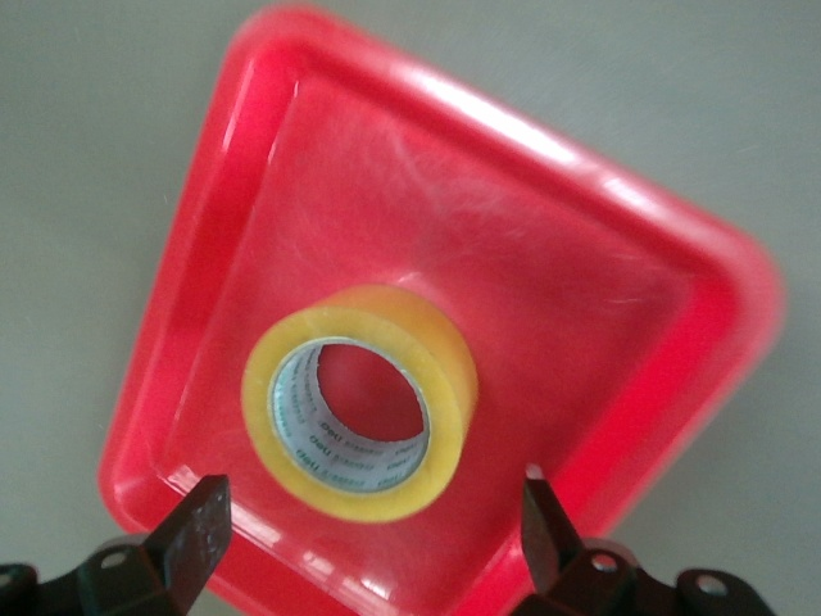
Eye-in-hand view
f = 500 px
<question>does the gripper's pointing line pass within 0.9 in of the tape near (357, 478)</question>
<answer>No.</answer>
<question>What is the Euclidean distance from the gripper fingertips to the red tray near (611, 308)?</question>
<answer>14.2 cm.</answer>
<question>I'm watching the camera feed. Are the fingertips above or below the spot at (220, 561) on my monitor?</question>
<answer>Above.</answer>
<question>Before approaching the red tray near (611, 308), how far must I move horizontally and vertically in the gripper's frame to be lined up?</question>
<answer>10.6 cm to the right / 5.1 cm up.</answer>
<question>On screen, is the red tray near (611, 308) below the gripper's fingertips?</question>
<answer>No.</answer>
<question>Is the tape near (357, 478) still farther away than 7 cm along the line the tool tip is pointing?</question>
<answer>Yes.</answer>
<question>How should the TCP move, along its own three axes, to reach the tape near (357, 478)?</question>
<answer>1.8 cm to the left / 3.8 cm down / 9.1 cm forward.</answer>
